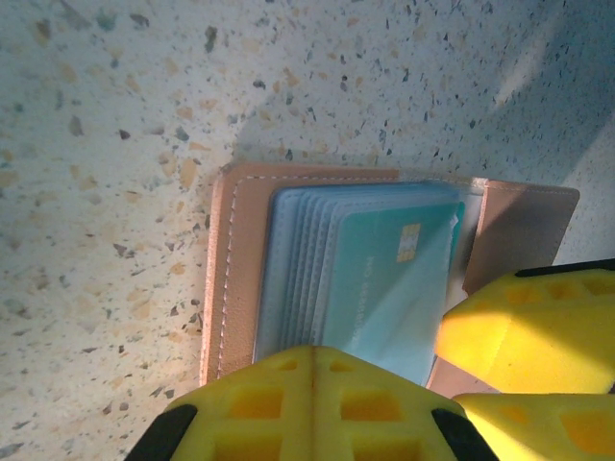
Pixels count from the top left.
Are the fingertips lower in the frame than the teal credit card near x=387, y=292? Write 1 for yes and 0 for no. 1.
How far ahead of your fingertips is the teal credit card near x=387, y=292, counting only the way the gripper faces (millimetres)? 17 mm.
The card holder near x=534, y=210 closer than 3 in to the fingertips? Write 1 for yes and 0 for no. 0
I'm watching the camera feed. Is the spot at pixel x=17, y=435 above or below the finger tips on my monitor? Below.
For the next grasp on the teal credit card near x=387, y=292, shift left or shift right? Right.
